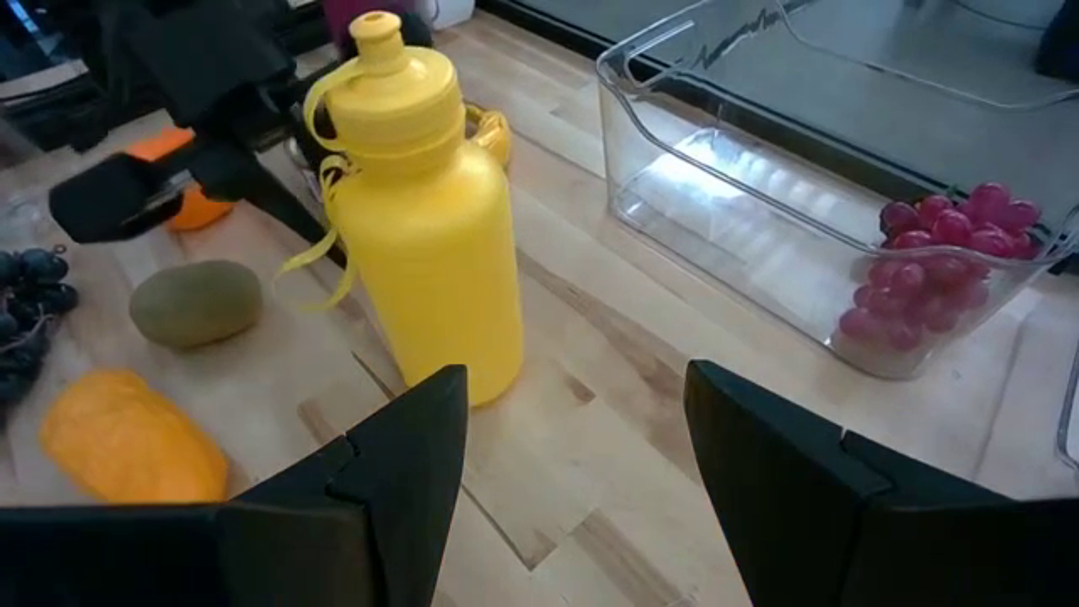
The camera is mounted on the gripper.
> Can I get the width of the green fruit (inches)?
About 1.9 in.
> What depth does the camera see the green fruit at (inches)?
Roughly 12.6 in from the viewpoint.
